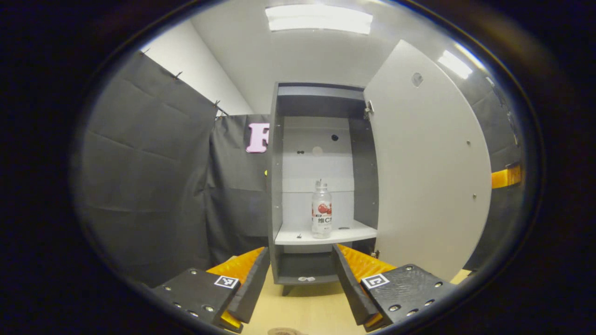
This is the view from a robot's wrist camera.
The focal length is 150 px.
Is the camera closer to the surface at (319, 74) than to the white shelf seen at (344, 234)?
No.

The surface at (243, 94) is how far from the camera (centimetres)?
About 259.2 cm.

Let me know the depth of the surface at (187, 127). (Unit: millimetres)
About 917 mm.

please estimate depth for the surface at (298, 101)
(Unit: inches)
About 23.0 in.

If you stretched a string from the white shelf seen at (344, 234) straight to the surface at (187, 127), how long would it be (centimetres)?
About 130.7 cm.

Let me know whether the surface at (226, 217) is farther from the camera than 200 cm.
No.

